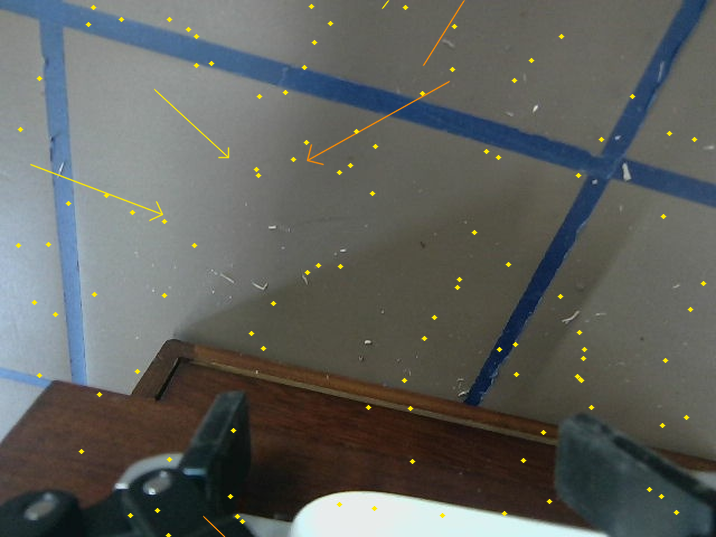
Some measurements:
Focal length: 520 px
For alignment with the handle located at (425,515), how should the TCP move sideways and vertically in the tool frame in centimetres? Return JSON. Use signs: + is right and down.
{"right_cm": 0.9, "down_cm": 5.4}
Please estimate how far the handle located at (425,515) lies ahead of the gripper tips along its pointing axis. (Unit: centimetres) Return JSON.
{"value_cm": 1.6}
